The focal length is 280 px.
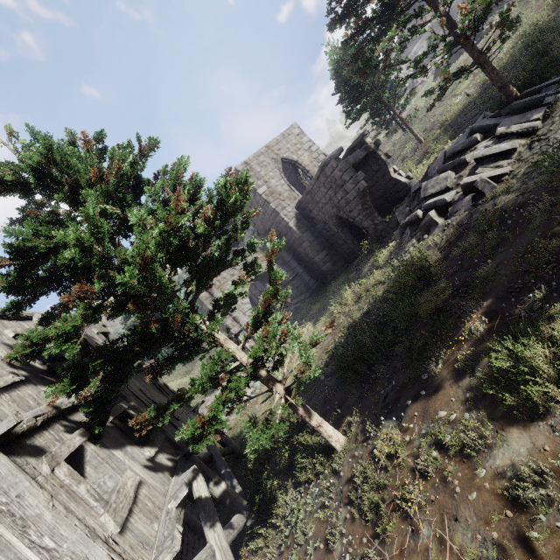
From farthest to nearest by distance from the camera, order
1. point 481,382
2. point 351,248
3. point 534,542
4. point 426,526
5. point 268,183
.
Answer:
1. point 268,183
2. point 351,248
3. point 481,382
4. point 426,526
5. point 534,542

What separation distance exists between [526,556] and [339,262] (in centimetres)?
1640

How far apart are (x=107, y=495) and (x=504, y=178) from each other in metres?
11.7

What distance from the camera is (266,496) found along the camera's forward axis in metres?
7.69

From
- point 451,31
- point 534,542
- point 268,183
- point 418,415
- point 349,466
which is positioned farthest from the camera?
point 268,183

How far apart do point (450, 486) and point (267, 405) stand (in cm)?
1056

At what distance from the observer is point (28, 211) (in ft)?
18.5

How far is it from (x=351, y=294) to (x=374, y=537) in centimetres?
944

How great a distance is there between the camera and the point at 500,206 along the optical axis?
7215 millimetres

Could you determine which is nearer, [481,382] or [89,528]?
[89,528]

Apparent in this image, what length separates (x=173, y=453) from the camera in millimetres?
7234

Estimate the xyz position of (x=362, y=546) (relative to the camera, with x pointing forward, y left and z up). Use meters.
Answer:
(4.54, -1.34, -4.32)

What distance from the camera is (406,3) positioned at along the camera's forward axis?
1090cm

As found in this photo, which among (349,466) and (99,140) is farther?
(349,466)

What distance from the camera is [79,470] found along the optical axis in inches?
184

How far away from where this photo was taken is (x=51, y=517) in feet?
10.8

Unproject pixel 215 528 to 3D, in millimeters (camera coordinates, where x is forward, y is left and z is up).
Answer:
(5797, 1331, -5154)

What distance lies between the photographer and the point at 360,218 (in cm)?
1485

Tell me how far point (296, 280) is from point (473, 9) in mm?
15282

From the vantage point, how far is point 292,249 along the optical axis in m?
20.7

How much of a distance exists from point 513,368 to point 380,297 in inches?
248

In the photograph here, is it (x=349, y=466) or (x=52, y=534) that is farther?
(x=349, y=466)

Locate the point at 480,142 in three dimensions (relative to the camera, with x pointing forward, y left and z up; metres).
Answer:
(9.88, -7.09, 4.86)
